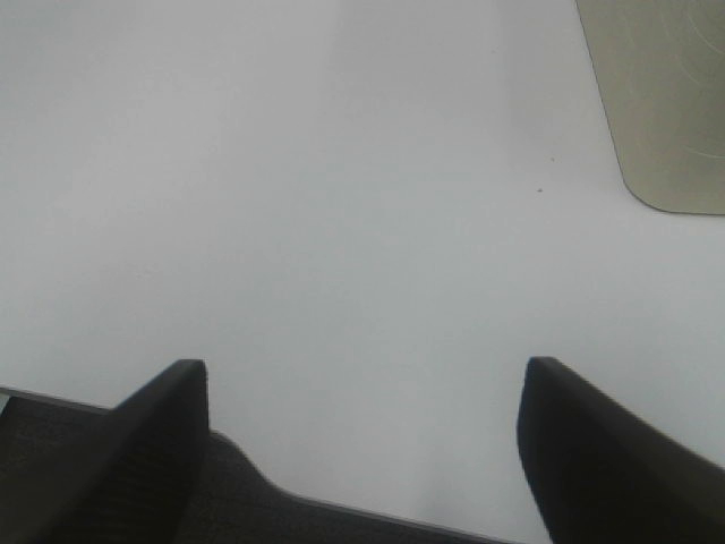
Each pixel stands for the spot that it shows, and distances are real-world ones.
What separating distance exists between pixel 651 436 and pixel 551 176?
0.34 metres

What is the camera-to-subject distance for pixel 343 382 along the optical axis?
0.32 m

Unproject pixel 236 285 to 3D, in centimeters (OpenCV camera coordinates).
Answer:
(-7.9, 2.0, 35.5)

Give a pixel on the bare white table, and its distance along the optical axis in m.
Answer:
(341, 193), 0.395 m

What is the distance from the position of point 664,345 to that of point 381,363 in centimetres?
16.8

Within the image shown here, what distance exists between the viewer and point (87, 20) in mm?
491

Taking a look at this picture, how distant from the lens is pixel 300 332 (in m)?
0.34

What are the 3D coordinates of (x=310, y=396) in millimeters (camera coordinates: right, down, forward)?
(-29, 81, 319)

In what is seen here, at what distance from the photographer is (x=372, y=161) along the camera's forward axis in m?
0.41

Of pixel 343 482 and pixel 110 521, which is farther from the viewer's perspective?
pixel 343 482

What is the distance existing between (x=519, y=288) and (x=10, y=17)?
482mm

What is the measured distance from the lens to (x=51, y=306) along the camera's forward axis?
347 millimetres

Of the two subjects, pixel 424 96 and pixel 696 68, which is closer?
pixel 696 68

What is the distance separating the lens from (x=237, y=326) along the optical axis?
0.34 meters

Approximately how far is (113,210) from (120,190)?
0.02 metres

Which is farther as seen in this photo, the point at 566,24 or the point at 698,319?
the point at 566,24

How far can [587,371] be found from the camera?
32.9 cm

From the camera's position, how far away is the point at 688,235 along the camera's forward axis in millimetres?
381
